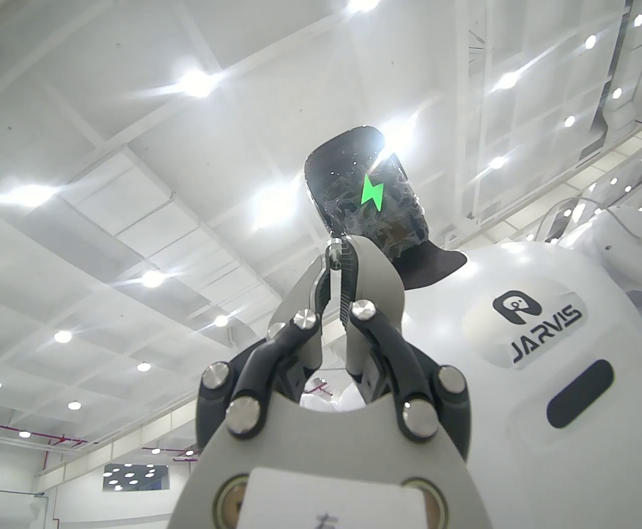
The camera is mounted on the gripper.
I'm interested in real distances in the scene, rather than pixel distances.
[INFO] the point at [448, 101] distance from the point at [461, 363]: 406cm.
[INFO] more distant of the point at [428, 32] / the point at [85, 311]: The point at [85, 311].
[INFO] viewer distance to the point at [192, 358]: 522cm.
[INFO] deeper of the point at [448, 101] and the point at [461, 363]: The point at [448, 101].
[INFO] estimated depth of the point at [430, 85]: 310cm.
[INFO] distance camera to the point at [199, 112]: 267cm.
